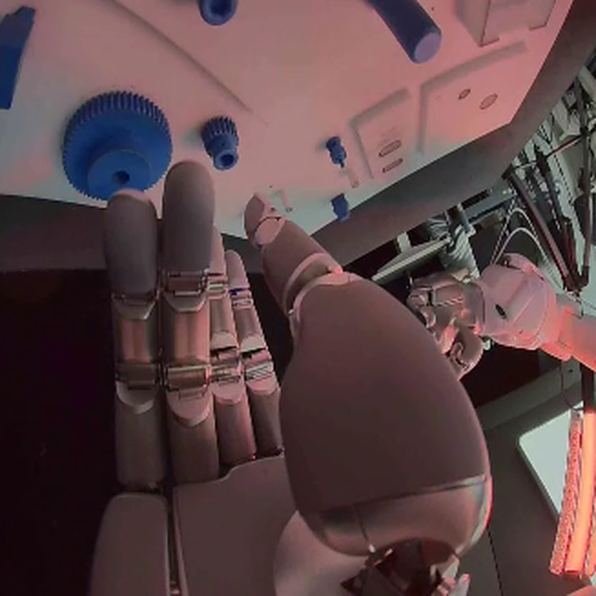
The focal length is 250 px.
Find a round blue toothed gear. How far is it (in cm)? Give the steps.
Location: (221, 133)
Edge pixels: (215, 119), (228, 169)
Apparent size = sqrt((228 - 215)^2 + (169 - 119)^2) = 52 px
Actual size: about 2.6 cm
Distance = focal length * actual size / apparent size = 250 * 2.6 / 52 = 12.5 cm
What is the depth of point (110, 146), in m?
0.085
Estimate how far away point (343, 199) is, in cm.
28.8
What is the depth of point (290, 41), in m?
0.088
